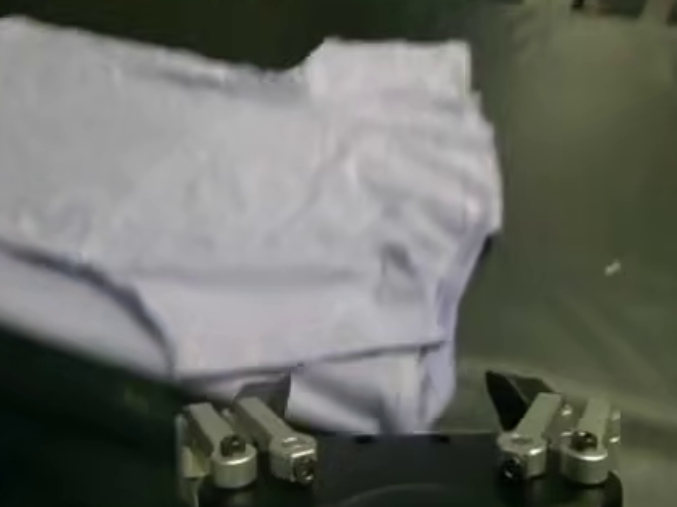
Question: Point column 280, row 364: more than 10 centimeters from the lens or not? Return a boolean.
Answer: true

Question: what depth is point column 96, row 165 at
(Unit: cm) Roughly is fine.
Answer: roughly 49 centimeters

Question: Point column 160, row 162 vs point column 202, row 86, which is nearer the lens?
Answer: point column 160, row 162

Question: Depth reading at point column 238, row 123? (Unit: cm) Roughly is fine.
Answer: roughly 53 centimeters

